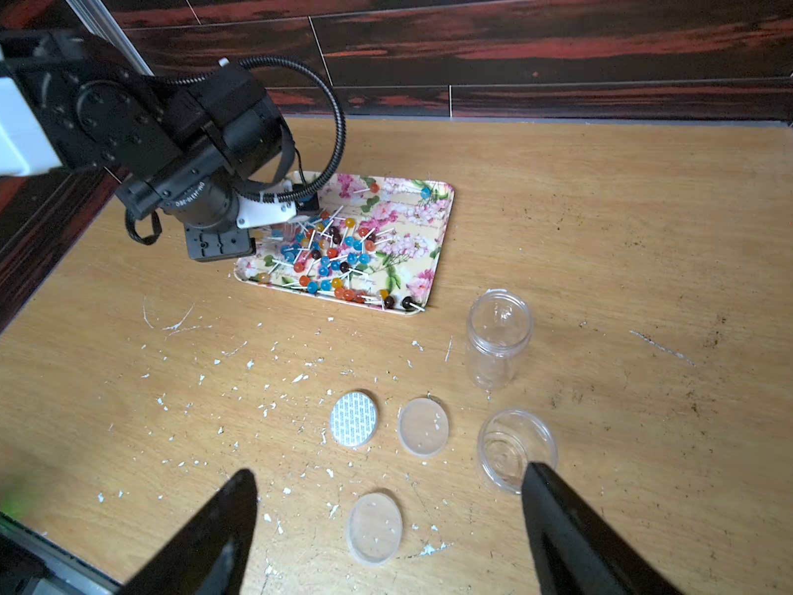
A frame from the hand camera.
Estimate the straight-line distance from the gripper tips to the flowered tray @ column 399, row 207. Roughly is fine. Answer: About 18 in
What forward distance along the approach axis separates the fingertips from the jar @ column 498, row 319? Roughly is fine. Answer: About 7 in
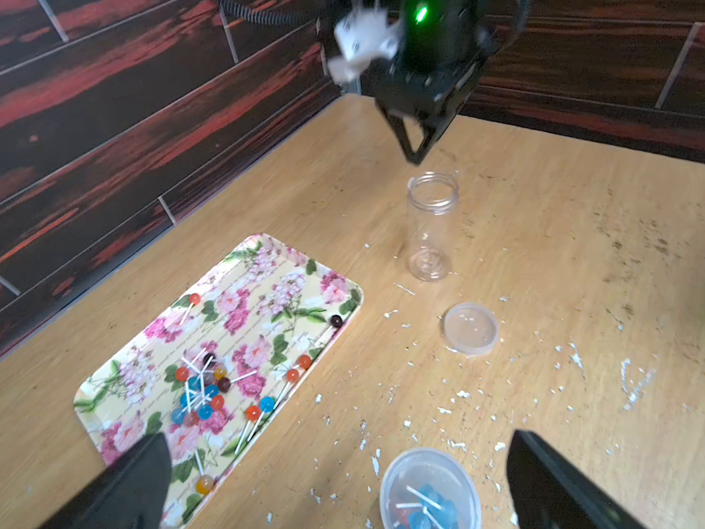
Estimate the straight-line distance from the gripper tips to the jar @ column 432, row 189. Roughly is fine. Answer: About 12 in
What forward distance along the approach axis separates the fingertips from the flowered tray @ column 272, row 296? Roughly is fine. Answer: About 12 in
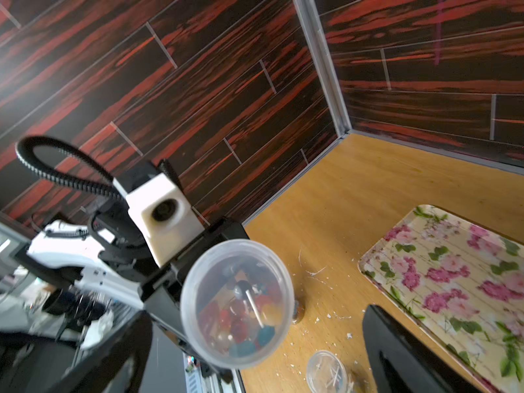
Estimate the straight-line distance from the gripper tips to the translucent lid @ column 327, row 374. Roughly is fine. Answer: About 12 in
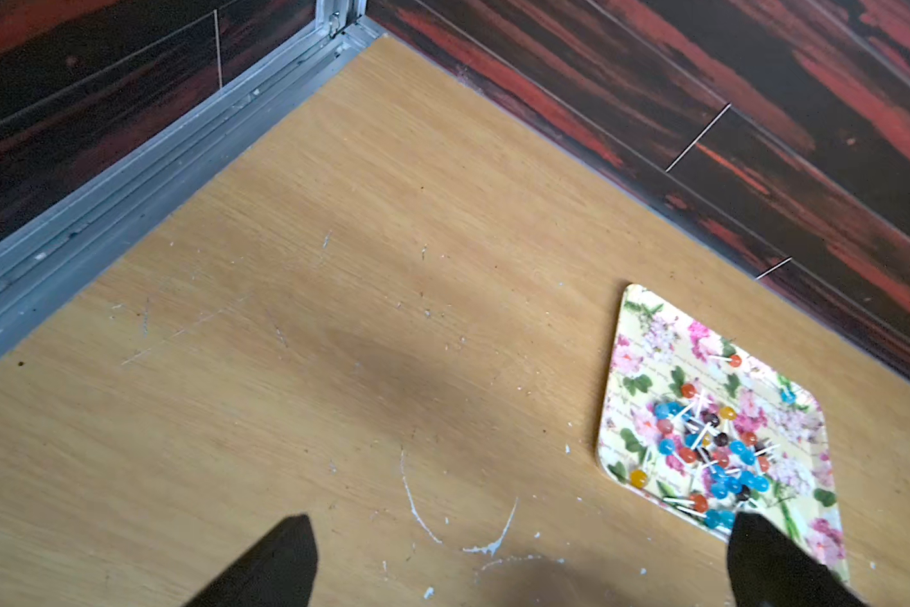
Estimate the straight-line distance from the gripper tips to the flowered tray @ column 688, row 388. Roughly is fine. Answer: About 16 in
